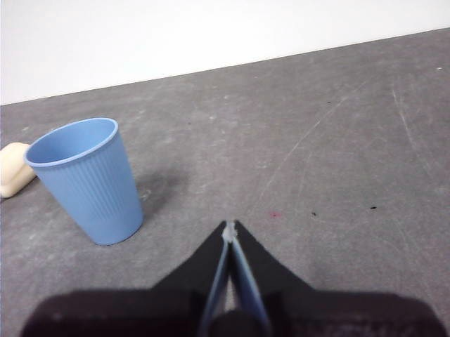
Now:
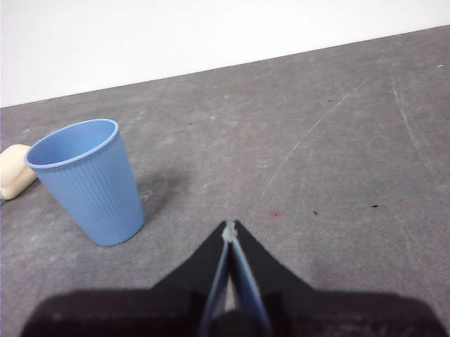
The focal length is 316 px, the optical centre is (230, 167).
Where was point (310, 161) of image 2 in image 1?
[309, 162]
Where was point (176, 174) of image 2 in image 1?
[176, 174]
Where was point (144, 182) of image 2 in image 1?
[143, 182]
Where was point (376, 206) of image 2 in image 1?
[375, 207]
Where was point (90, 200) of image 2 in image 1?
[89, 199]
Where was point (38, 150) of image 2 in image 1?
[37, 148]
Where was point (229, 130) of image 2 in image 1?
[229, 130]
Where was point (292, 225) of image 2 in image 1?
[291, 225]
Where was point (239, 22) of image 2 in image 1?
[239, 23]
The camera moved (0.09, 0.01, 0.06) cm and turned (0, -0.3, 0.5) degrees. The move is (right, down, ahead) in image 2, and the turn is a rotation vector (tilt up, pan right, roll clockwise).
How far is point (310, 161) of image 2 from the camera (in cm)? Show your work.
Same point in image 1: (309, 162)
Lens distortion: small
Without the rotation = (309, 162) rotated by (0, 0.3, -0.5) degrees = (311, 161)
Shift in x = 311 - 310 = 1 px, too small to triangulate
Depth ~ 36.0 cm
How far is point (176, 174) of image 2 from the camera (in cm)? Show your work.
Same point in image 1: (176, 174)
Lens distortion: small
Without the rotation = (176, 174) rotated by (0, 0.3, -0.5) degrees = (178, 174)
Shift in x = 178 - 176 = 2 px, too small to triangulate
Depth ~ 39.7 cm
